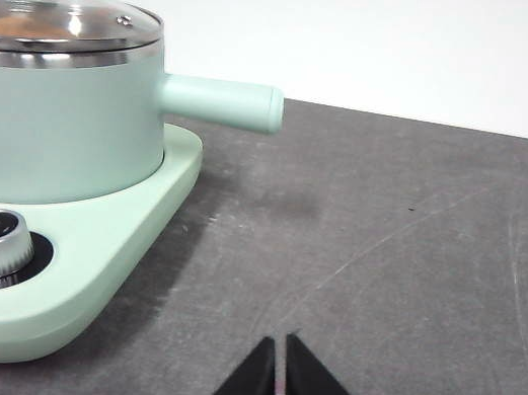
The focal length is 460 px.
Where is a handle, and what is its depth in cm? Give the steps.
Location: (240, 105)
Opposite edges: (160, 93), (282, 112)
Size in pixels = sqrt((282 - 160)**2 + (112 - 93)**2) = 123 px
Actual size ~ 8.1 cm
Depth = focal length * actual size / size in pixels = 460 * 8.1 / 123 = 30.3 cm
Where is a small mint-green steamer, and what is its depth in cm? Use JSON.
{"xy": [62, 91], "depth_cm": 24.7}
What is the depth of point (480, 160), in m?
0.589
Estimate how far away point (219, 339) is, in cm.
28.0
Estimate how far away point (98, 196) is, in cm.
29.2
